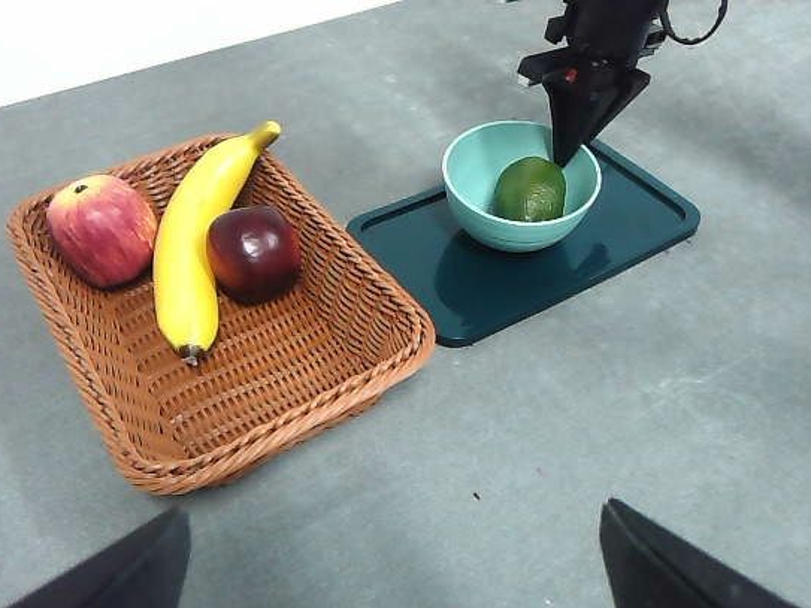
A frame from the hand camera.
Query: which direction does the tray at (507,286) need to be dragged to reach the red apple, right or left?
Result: left
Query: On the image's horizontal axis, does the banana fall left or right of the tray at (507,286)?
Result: left
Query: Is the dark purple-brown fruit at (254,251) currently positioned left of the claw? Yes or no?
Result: yes
